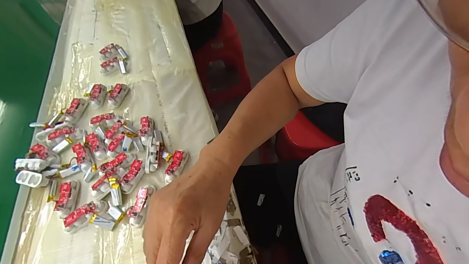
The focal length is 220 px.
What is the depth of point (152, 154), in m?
0.365
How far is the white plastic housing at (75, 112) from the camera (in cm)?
44.6
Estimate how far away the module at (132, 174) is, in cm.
36.1
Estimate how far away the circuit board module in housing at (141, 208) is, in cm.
33.2
